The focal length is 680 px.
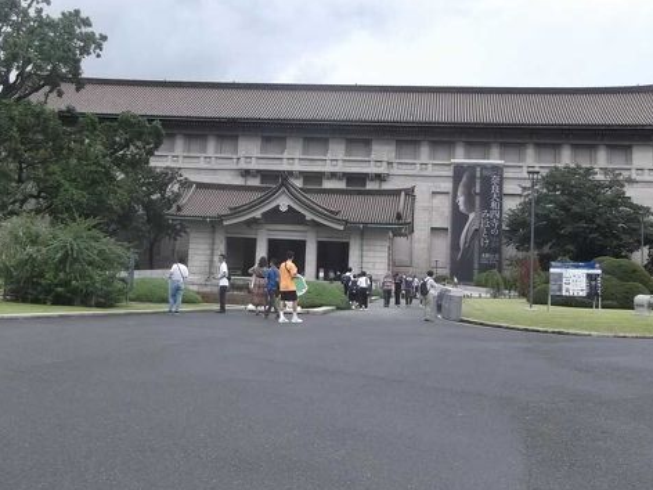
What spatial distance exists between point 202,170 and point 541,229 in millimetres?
26385

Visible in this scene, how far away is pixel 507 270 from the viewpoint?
48262mm

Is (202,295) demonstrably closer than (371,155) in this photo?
Yes

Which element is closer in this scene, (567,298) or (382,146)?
(567,298)

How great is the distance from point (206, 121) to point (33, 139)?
79.8 feet

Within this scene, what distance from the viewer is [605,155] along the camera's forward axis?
51.5 m

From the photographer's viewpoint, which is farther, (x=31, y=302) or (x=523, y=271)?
(x=523, y=271)

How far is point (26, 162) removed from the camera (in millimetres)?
31067

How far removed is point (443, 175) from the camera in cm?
5181

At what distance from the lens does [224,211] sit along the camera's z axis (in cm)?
4026

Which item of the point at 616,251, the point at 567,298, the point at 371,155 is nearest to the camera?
the point at 567,298

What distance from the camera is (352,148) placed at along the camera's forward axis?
54576 millimetres

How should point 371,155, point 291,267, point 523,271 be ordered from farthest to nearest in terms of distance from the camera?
point 371,155, point 523,271, point 291,267

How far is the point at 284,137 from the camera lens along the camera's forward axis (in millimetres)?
55120

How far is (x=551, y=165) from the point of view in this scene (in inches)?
2009

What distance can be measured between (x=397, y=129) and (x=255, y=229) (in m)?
18.2

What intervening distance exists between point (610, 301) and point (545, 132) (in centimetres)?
2710

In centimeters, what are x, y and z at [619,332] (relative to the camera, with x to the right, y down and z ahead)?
(763, 229, 1774)

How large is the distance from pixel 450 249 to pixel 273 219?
1639cm

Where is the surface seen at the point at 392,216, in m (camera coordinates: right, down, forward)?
(3.72, -1.62, 38.45)

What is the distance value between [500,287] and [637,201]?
18186 millimetres

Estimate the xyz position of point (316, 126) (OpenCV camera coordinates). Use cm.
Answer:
(-83, -942, 5384)

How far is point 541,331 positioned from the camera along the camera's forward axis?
18.2 metres
